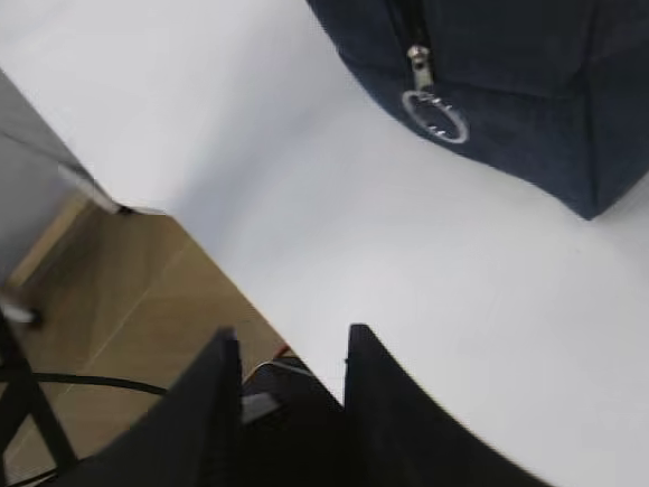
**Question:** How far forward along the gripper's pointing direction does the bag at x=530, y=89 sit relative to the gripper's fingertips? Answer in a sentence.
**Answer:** The along-axis distance from the fingertips to the bag at x=530, y=89 works out to 3.6in.

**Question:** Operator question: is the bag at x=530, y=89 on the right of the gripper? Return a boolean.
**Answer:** True

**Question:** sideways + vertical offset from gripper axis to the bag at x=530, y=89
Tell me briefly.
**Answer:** It's 3.3in right and 1.8in up.

